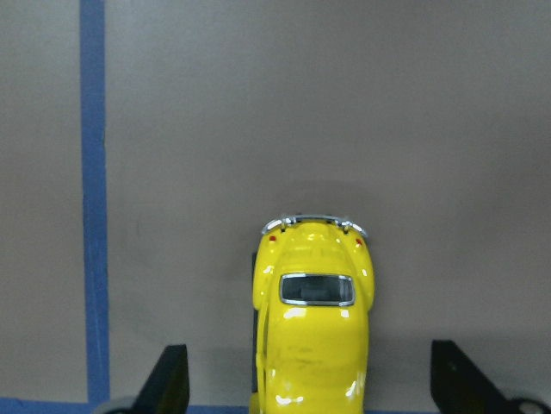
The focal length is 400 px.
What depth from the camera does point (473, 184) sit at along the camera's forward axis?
6.57 inches

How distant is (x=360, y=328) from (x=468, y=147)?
8.8cm

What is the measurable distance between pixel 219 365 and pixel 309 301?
6.5 centimetres

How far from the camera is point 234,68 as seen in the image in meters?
0.163

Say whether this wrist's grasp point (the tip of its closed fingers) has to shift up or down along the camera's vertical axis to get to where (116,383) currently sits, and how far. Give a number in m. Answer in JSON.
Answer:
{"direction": "down", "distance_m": 0.021}

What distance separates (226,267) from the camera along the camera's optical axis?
0.563 ft

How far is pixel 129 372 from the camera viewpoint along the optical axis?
17.7 cm

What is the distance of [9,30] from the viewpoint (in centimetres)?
16.2

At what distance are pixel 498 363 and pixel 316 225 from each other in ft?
0.340

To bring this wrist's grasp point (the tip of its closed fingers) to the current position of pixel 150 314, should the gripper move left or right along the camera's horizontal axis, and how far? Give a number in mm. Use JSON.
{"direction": "left", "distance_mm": 67}

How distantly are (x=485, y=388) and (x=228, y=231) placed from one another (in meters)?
0.106

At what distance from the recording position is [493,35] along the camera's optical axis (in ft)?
0.527

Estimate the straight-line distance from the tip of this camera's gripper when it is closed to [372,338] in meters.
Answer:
0.033

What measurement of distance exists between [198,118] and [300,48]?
50mm

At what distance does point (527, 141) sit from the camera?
0.541 ft

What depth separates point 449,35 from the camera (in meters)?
0.161

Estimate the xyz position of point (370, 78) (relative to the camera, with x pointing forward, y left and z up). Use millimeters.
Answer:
(163, -38, 52)

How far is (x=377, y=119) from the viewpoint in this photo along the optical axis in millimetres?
164

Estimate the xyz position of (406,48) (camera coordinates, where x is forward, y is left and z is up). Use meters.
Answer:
(0.161, -0.052, 0.064)

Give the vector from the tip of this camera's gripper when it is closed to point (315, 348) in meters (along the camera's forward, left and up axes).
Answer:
(-0.025, -0.001, 0.010)

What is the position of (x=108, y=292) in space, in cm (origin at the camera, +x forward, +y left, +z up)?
(17.3, 7.3, -3.7)

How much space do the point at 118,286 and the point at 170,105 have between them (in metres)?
0.080
